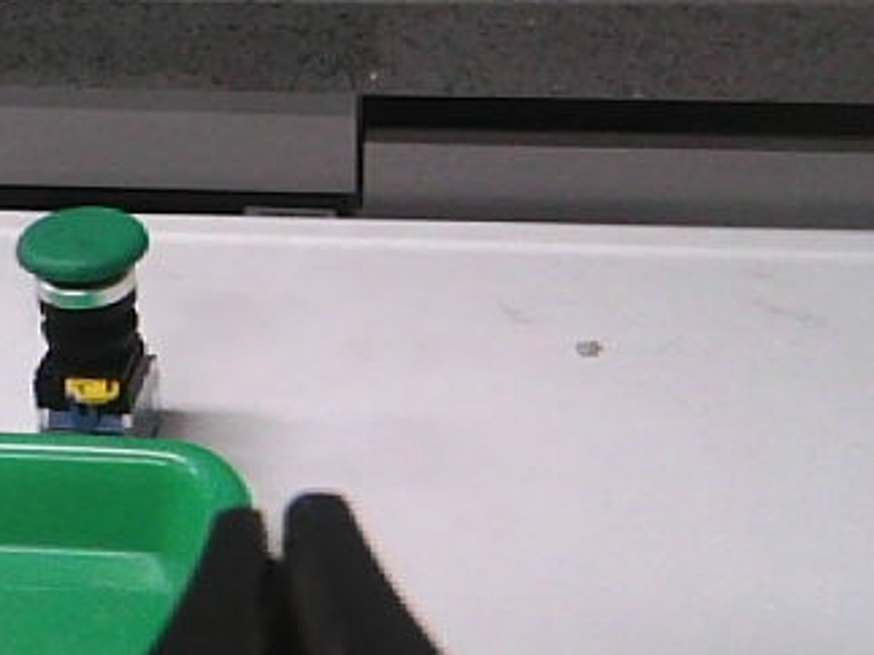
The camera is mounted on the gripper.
Q: Judged from the camera's view, is the sentence 'the small green mushroom-cap push button located at (79, 244) is not on the gripper's left' true or false?
A: false
Q: Within the frame, could more equal-width items be lined up side by side to the left of the small green mushroom-cap push button located at (79, 244) than to its right?
A: no
